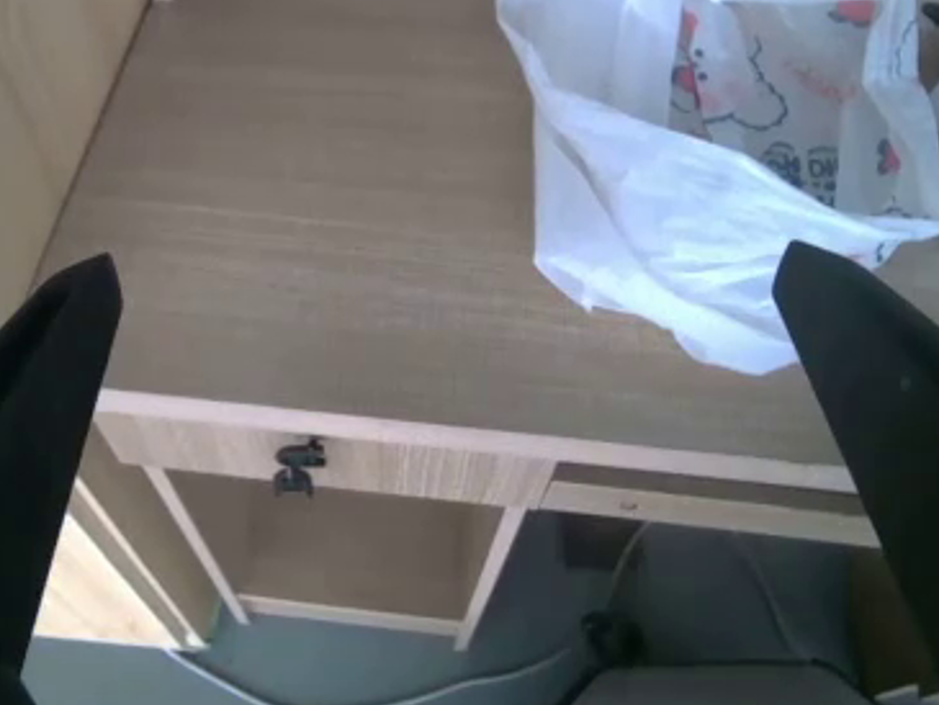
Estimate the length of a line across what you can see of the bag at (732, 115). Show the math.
Actual span ≈ 23.5 cm
Endpoints: (535, 149), (918, 84)
Span in pixels = sqrt((918 - 535)^2 + (149 - 84)^2) = 388 px
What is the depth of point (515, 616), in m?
1.050
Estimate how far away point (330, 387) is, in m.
0.454
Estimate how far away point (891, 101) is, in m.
0.496
